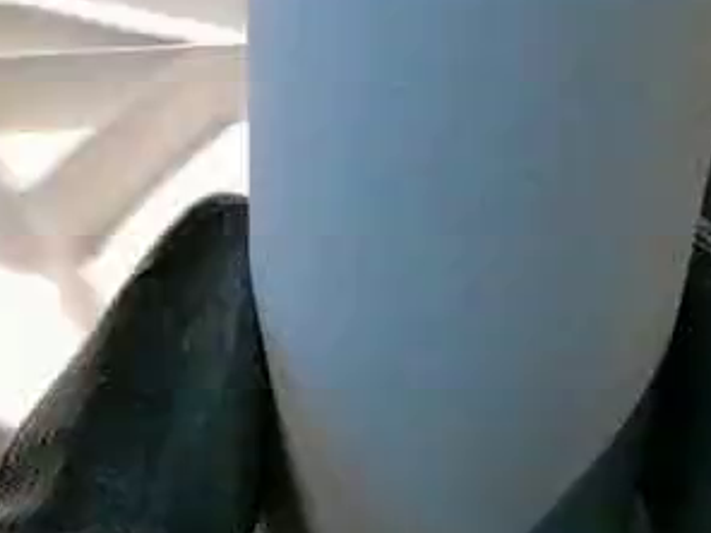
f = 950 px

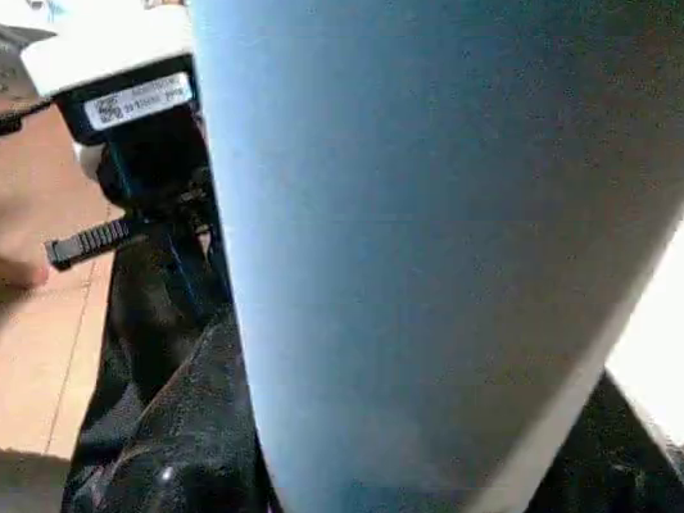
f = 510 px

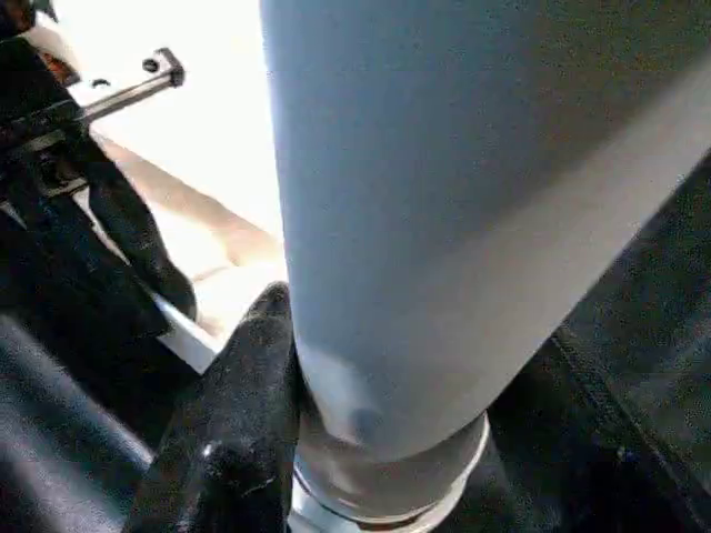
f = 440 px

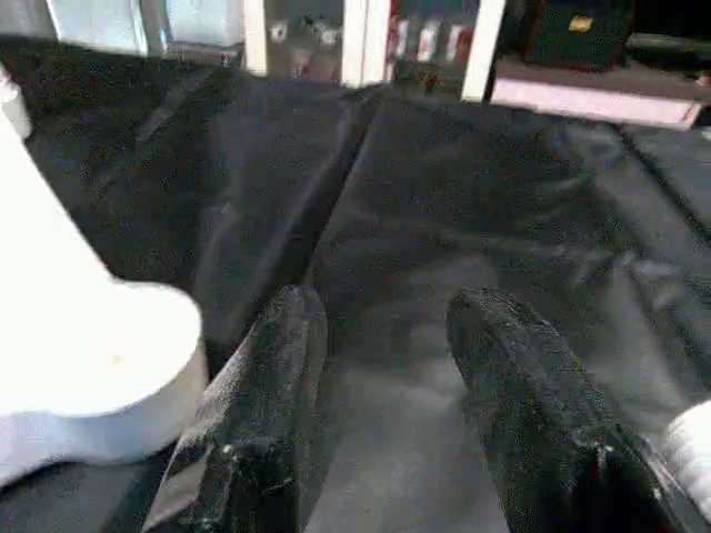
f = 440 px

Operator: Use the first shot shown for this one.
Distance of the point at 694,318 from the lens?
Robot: The point at 694,318 has a depth from the camera of 7.2 centimetres.
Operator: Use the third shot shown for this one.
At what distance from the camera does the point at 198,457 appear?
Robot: The camera is separated from the point at 198,457 by 5.9 centimetres.
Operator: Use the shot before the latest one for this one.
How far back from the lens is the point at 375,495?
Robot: The distance from the camera to the point at 375,495 is 9.7 centimetres.
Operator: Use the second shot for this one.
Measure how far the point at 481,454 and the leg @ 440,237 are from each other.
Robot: The segment joining the point at 481,454 and the leg @ 440,237 has a length of 3.2 centimetres.
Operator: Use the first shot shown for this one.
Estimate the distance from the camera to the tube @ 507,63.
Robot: By my estimate, the tube @ 507,63 is 5.3 centimetres from the camera.
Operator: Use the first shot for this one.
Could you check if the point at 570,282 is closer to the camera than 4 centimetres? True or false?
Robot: false
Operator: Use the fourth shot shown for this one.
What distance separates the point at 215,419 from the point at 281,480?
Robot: distance from the point at 215,419 to the point at 281,480 is roughly 1.4 centimetres
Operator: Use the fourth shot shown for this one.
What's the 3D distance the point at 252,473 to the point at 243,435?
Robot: A straight line from the point at 252,473 to the point at 243,435 would be 0.6 centimetres long.
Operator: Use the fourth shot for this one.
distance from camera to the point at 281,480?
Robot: The camera sees the point at 281,480 at a depth of 6.9 centimetres.
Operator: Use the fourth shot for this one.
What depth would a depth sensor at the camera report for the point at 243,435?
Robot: The point at 243,435 has a depth from the camera of 6.8 centimetres.
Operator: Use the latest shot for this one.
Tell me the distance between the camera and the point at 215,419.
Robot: The point at 215,419 is at a depth of 7.1 centimetres.
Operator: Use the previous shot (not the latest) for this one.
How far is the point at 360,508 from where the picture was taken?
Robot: The distance from the camera to the point at 360,508 is 10.1 centimetres.
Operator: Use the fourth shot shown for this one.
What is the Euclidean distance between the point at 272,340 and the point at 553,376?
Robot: Between the point at 272,340 and the point at 553,376, the distance is 5.3 centimetres.
